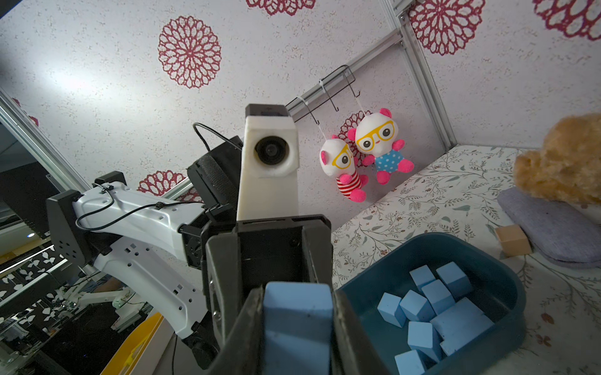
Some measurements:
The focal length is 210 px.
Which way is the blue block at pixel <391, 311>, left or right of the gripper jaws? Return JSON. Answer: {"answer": "right"}
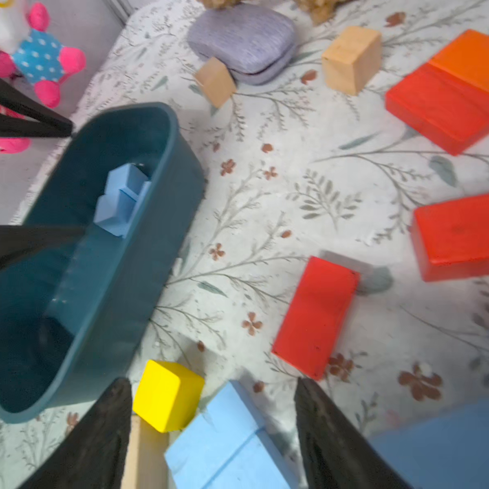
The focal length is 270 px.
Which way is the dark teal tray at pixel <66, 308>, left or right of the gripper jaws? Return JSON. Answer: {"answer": "left"}
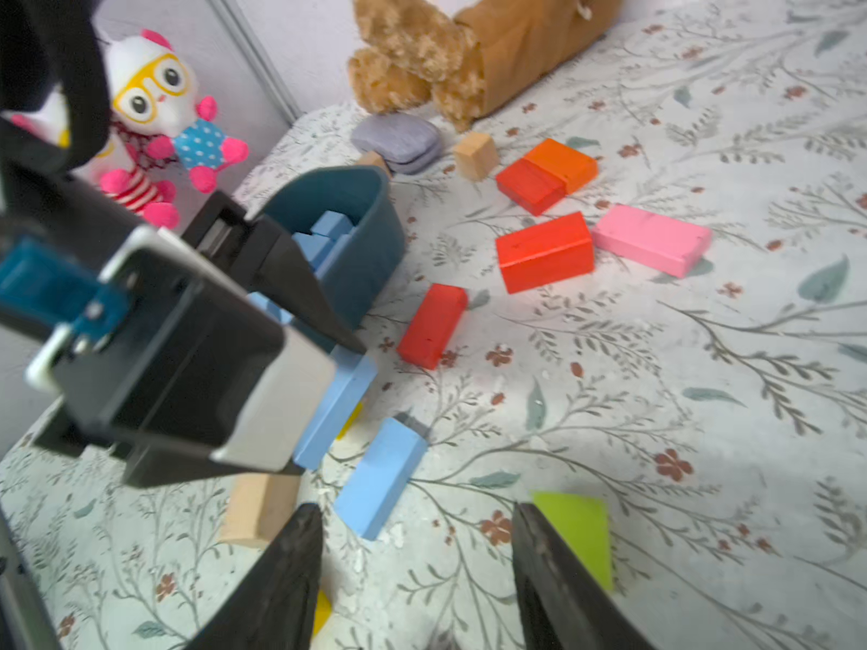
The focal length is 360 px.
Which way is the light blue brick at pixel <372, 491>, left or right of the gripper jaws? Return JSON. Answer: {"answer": "left"}
